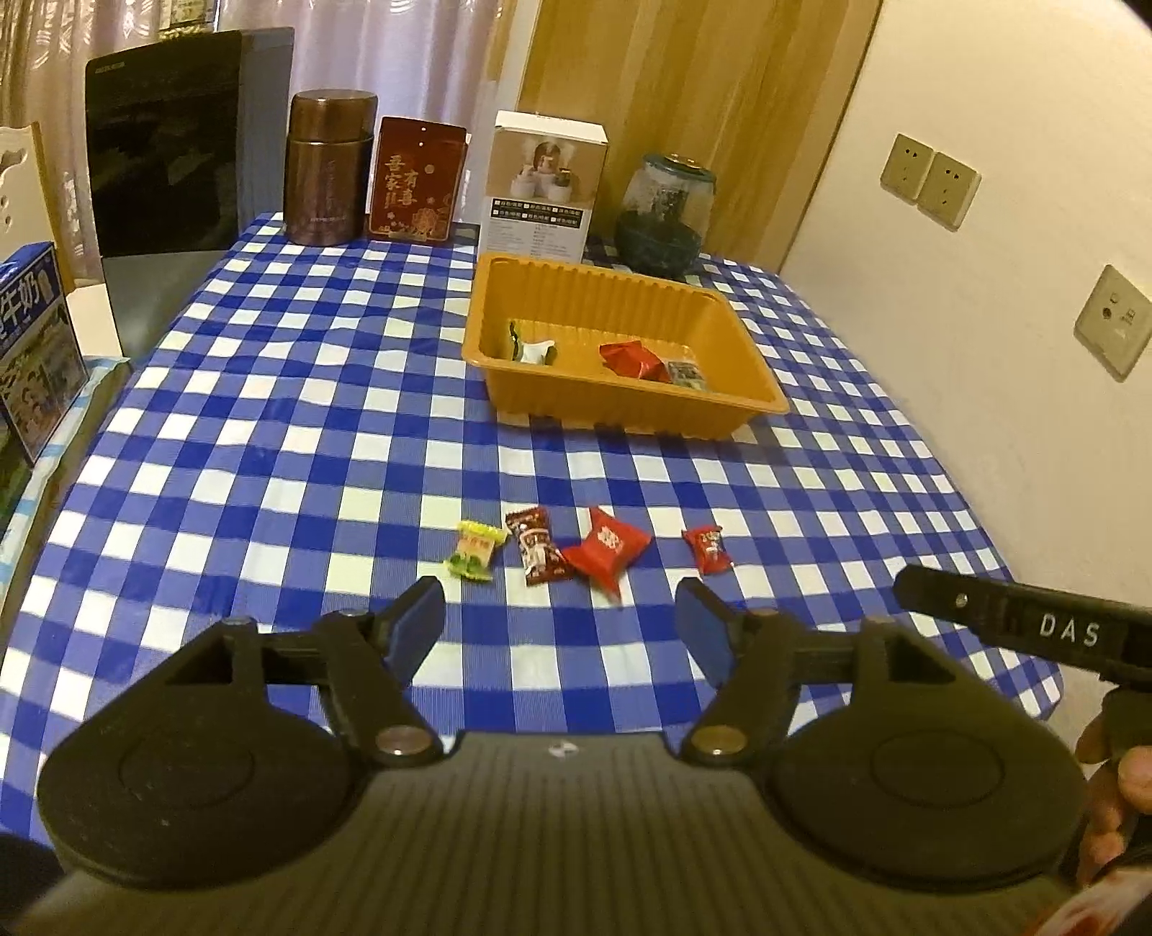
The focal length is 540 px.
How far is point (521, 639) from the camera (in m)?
0.298
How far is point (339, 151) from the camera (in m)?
0.522
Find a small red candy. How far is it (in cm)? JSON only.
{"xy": [630, 358], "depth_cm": 49.5}
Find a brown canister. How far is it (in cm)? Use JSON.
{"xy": [330, 122], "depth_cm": 49.5}
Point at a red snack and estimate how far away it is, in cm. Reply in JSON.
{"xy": [613, 544], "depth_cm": 33.4}
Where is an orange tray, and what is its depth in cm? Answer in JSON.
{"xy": [582, 307], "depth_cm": 55.6}
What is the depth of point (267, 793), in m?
0.045
